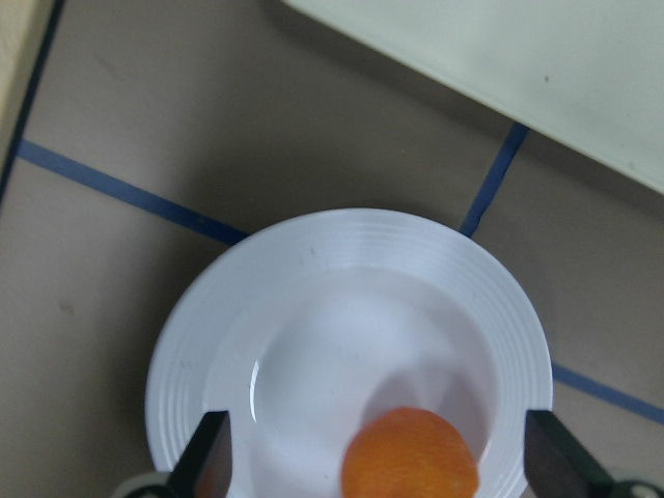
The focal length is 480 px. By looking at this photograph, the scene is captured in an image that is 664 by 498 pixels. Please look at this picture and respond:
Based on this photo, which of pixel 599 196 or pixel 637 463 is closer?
pixel 599 196

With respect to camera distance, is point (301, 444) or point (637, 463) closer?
point (301, 444)

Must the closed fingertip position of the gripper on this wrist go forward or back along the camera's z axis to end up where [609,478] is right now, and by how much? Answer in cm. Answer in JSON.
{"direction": "back", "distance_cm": 5.0}

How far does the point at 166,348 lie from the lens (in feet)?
0.792

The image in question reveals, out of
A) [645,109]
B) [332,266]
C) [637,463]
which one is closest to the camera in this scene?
[332,266]

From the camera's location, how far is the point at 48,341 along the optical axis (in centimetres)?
26.9

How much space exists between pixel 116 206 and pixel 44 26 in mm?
91

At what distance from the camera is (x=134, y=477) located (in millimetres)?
292

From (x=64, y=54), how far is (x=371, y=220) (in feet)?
0.565

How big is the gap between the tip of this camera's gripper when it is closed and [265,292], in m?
0.106

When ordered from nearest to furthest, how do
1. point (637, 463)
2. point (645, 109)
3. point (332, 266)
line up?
point (332, 266) → point (645, 109) → point (637, 463)

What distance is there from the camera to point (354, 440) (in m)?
0.264

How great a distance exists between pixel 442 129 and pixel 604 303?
0.494 ft

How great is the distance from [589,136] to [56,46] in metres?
0.285

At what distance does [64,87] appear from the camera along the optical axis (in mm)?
240

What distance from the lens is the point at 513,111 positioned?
0.860 feet

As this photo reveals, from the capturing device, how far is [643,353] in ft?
1.013

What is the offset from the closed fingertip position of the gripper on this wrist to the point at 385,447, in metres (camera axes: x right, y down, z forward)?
(0.014, 0.044, 0.087)

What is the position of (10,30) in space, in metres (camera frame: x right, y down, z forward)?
(-0.151, -0.103, 0.223)

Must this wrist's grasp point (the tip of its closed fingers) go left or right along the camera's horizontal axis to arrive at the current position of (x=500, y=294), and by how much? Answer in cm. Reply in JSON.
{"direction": "right", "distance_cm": 7.6}

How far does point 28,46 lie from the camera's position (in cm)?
22.7

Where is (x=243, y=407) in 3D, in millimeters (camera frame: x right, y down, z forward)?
(-52, 89, 273)

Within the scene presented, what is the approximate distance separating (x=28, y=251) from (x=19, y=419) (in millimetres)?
101

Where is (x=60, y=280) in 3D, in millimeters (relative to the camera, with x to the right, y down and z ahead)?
(-149, 16, 262)

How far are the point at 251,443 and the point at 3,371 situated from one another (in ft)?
0.476

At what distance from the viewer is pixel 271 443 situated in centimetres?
28.3

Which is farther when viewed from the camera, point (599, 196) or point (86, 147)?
point (599, 196)
